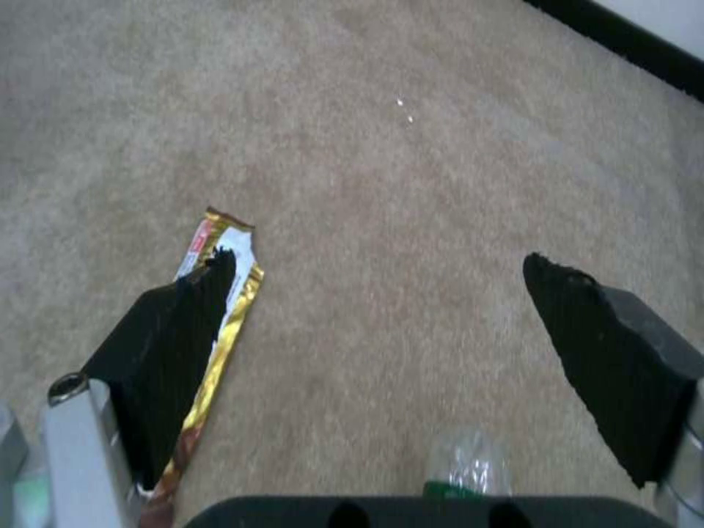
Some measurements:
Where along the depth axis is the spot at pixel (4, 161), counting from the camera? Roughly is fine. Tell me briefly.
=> Looks like 13 in.
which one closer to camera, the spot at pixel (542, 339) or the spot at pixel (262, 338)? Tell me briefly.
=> Looks like the spot at pixel (262, 338).
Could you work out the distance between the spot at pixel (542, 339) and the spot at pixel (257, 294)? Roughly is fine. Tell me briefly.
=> ~11 in
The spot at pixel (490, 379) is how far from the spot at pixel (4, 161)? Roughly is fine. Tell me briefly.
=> Estimated: 19 in.
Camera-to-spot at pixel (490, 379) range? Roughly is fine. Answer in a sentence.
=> That's 13 in.
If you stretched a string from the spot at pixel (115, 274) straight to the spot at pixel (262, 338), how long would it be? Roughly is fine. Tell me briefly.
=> Just about 5 in.
